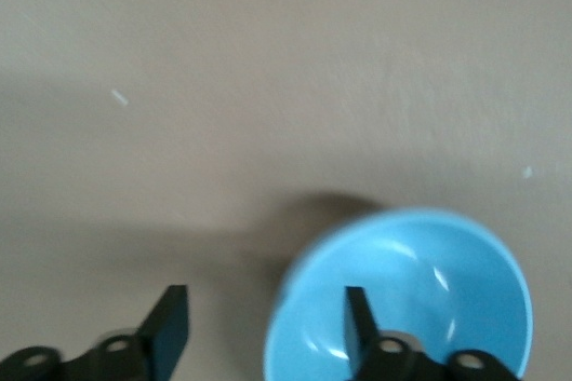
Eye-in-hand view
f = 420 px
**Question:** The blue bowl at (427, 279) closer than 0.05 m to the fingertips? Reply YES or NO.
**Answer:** NO.

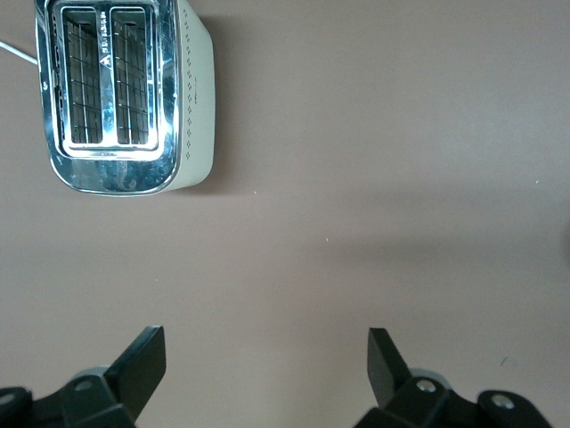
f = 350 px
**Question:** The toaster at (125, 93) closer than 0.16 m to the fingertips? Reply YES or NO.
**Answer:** NO.

